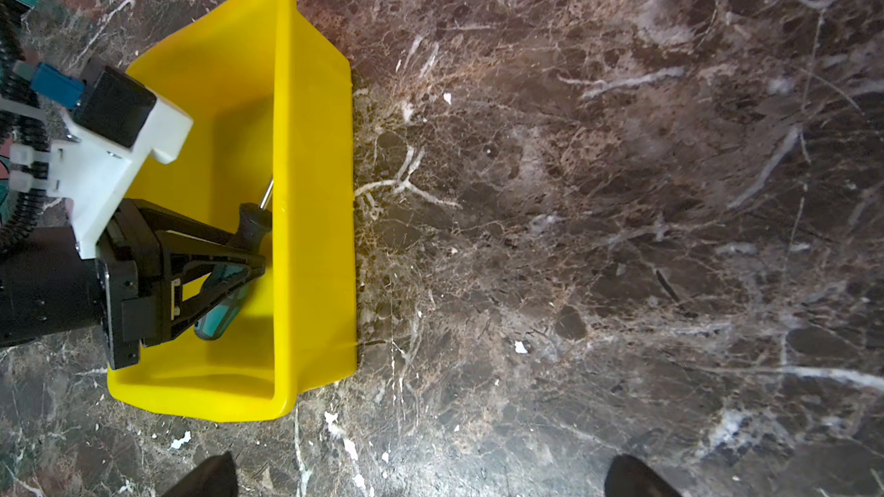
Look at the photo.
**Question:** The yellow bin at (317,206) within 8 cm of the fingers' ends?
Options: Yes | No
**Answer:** No

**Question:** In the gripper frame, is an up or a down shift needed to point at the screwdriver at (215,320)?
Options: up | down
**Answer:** down

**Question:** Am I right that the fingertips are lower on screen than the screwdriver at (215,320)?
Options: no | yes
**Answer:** yes

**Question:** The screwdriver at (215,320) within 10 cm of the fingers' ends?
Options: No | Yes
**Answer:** No

